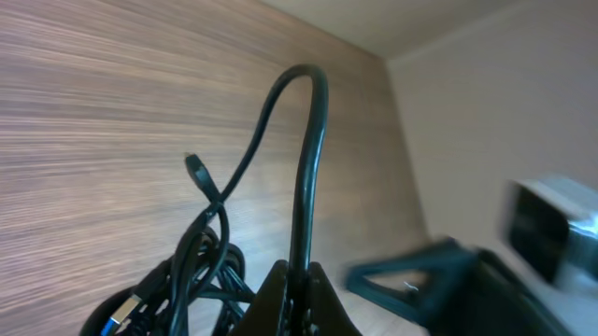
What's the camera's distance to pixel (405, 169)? 824 mm
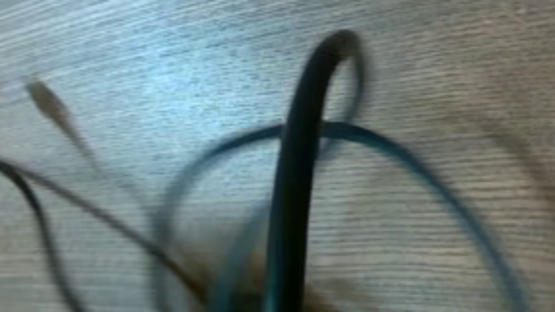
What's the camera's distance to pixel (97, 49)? 319 mm
